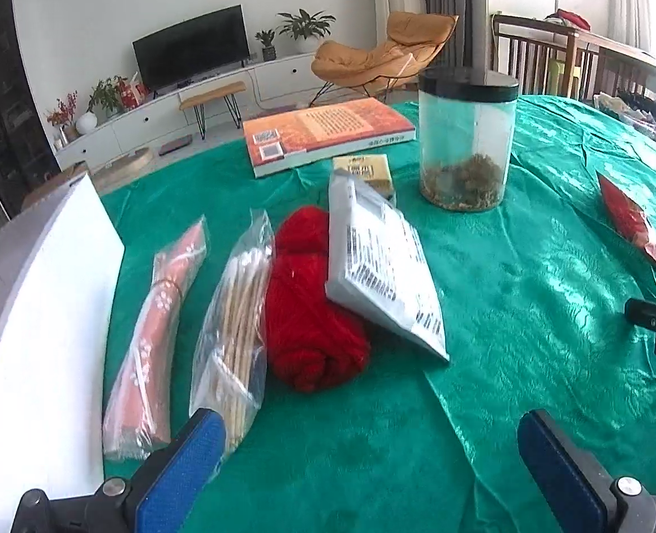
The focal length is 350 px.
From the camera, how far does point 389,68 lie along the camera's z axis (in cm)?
162.9

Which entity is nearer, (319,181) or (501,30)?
(319,181)

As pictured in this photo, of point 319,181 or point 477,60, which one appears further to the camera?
point 477,60

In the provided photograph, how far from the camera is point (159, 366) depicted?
0.187 m

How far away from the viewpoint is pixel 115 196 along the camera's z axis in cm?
47.8

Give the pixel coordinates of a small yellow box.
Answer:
(366,171)

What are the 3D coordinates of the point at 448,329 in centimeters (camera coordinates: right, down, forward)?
(7.4, 3.8, 20.2)

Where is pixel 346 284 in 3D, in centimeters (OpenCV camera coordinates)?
(0.8, 0.8, 16.0)

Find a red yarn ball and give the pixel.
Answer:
(309, 307)

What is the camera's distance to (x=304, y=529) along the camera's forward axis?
12.9 centimetres

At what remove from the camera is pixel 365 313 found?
166 millimetres

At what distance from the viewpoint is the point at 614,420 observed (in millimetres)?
131

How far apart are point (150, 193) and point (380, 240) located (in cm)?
38.7

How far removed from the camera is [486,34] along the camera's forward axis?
186.9 cm

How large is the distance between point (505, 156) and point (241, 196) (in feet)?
0.887

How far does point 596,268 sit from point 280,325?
24.2 centimetres

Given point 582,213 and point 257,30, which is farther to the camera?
point 257,30

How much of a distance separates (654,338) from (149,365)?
0.332m

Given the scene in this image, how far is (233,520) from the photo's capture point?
135 millimetres

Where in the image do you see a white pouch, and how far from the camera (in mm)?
[385,267], 181 mm

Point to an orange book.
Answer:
(326, 134)

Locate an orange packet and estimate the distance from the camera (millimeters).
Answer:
[156, 335], 196 millimeters

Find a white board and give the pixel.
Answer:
(49,318)
